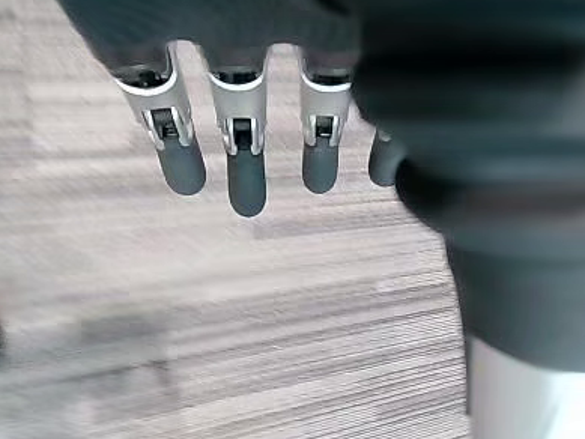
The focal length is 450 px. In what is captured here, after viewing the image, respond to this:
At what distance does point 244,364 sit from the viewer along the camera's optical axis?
0.564 meters

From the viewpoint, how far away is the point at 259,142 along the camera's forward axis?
165mm

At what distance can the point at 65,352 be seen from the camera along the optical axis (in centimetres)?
50.2

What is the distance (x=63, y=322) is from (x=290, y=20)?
0.528m

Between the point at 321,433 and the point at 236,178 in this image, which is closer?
the point at 236,178

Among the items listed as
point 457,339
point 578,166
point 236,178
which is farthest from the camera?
point 457,339

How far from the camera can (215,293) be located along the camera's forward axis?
0.572 metres

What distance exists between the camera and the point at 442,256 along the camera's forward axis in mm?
711

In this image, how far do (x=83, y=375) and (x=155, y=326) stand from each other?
9.4 cm

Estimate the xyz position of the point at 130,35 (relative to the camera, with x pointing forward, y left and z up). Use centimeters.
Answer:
(8.2, 2.8, 3.2)

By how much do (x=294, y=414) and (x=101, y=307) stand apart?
0.277 m

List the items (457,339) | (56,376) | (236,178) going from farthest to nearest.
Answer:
(457,339), (56,376), (236,178)

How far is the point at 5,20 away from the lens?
0.556m

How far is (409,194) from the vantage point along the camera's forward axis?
71 mm

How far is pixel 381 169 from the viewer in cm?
16.1

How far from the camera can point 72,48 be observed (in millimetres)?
577

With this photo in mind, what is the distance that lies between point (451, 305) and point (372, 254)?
15.8 cm

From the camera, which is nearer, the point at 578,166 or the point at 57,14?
the point at 578,166

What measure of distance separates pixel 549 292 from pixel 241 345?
541mm

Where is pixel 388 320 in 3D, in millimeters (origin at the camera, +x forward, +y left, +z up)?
(652, -141, -148)

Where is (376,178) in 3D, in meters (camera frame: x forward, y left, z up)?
(0.165, -0.030, 0.014)

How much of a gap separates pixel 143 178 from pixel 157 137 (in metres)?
0.451

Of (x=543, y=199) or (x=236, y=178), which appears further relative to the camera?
(x=236, y=178)
